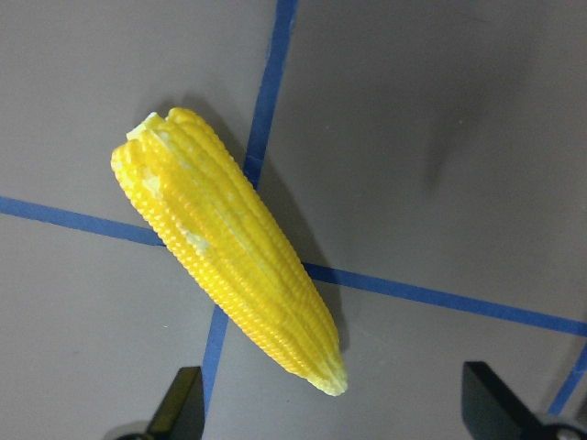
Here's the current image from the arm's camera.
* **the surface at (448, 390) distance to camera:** 29.0 centimetres
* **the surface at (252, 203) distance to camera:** 20.7 centimetres
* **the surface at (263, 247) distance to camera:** 20.6 centimetres
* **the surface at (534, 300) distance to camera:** 26.7 centimetres
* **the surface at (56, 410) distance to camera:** 28.7 centimetres
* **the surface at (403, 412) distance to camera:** 29.6 centimetres
